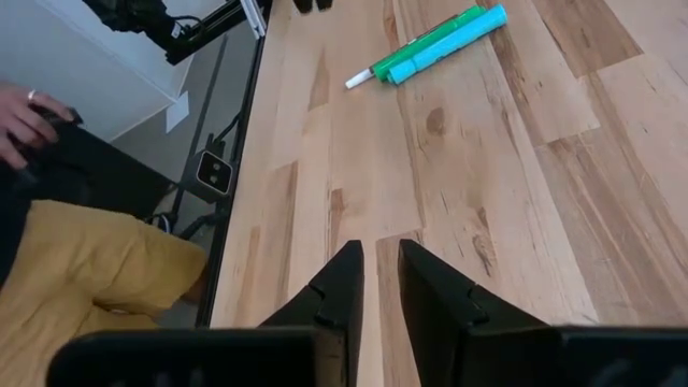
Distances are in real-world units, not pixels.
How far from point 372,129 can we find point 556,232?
19.3 cm

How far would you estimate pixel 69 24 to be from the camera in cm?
241.0

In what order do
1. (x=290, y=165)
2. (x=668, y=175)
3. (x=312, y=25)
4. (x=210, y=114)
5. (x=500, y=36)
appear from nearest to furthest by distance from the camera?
(x=668, y=175), (x=500, y=36), (x=290, y=165), (x=312, y=25), (x=210, y=114)

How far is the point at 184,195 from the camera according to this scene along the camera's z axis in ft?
7.158

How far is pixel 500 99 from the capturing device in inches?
11.53

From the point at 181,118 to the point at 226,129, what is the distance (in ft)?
8.801

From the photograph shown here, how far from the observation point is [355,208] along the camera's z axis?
0.317 metres

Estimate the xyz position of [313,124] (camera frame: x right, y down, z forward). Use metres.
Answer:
(-0.043, -0.082, 0.409)

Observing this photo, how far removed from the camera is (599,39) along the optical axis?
0.892 ft

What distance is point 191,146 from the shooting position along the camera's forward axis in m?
2.476

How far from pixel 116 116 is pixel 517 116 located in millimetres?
3597

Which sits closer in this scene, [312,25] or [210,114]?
[312,25]

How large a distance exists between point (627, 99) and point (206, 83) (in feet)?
10.224

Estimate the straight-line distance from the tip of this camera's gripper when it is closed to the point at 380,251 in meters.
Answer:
0.176

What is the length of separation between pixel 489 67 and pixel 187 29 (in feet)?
2.319

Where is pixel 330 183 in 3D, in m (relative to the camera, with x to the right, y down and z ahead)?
(-0.019, -0.011, 0.348)

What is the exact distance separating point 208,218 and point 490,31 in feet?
5.975

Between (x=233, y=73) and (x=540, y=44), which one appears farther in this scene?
(x=233, y=73)

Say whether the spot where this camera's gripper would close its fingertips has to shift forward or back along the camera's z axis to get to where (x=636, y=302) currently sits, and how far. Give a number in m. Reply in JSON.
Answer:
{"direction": "forward", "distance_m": 0.077}

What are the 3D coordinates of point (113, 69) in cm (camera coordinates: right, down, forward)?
(-186.1, -98.0, 271.6)

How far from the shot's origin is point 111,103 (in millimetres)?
2942

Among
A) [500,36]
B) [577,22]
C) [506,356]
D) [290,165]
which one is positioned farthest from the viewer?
[290,165]

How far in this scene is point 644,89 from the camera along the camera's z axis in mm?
236

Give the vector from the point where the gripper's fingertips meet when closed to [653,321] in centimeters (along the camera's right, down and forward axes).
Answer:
(14.6, 4.8, 7.0)

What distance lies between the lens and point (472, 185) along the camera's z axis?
268 millimetres

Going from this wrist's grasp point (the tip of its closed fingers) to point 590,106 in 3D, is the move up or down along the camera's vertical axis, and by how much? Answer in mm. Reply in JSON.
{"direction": "up", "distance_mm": 81}

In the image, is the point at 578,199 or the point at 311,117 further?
the point at 311,117
